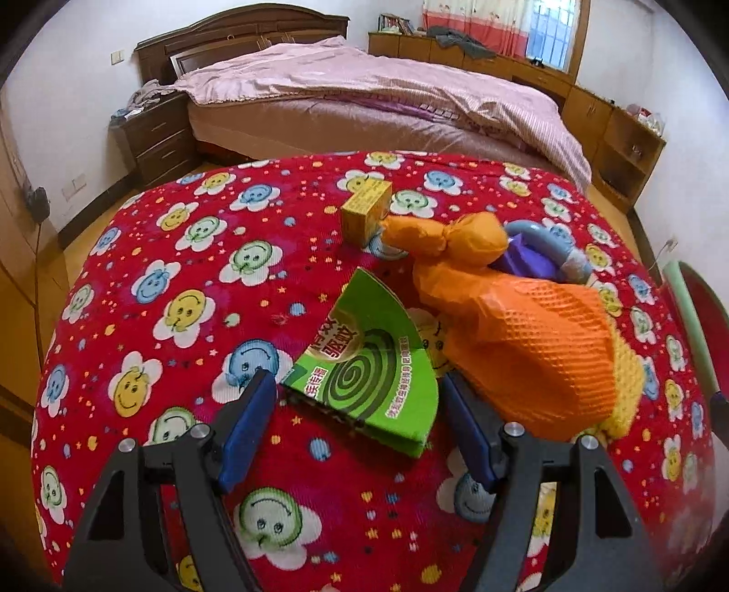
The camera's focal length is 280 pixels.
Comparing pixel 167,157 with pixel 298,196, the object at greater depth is pixel 167,157.
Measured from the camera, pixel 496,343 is 9.9 cm away.
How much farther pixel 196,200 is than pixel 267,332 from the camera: 7.2 cm.
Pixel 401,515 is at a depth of 8.6 cm.
